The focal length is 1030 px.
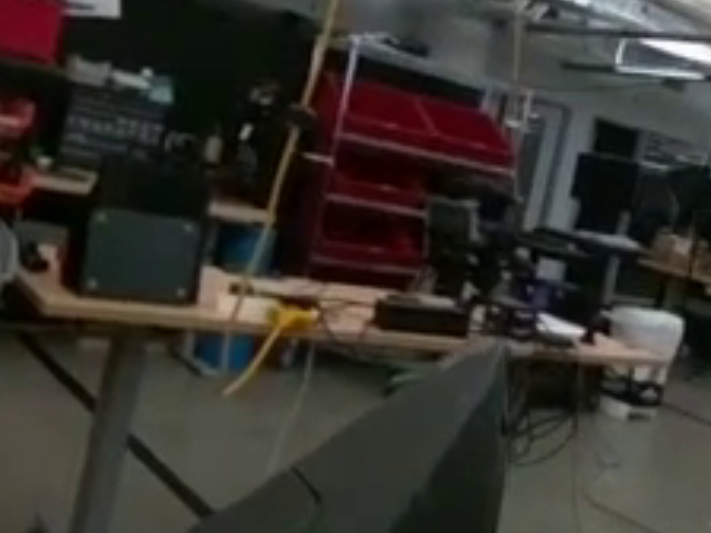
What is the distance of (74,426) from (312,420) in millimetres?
946

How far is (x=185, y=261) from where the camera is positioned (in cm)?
236.4

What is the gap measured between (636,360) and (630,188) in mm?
2672

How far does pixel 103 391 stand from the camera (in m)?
2.614

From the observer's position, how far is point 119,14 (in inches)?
191.38

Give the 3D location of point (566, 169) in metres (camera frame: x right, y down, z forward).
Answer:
(1.204, -0.551, 5.688)

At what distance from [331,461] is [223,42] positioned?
16.874 ft

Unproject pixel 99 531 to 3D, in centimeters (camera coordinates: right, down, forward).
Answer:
(-58.6, 63.0, 267.3)

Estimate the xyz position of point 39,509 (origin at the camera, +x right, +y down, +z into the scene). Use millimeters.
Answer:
(-833, 658, 3087)

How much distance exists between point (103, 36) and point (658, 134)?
298.2 cm

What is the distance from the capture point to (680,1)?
213.65 inches

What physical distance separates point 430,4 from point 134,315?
3.901 meters

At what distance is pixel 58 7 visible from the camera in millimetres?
2172

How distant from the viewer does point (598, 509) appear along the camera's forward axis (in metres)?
3.885

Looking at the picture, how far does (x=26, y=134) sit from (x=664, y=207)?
4.021m

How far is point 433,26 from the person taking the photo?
5713 mm

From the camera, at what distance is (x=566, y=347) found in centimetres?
288.0

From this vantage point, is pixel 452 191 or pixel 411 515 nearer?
pixel 411 515

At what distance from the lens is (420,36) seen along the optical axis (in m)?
5.706
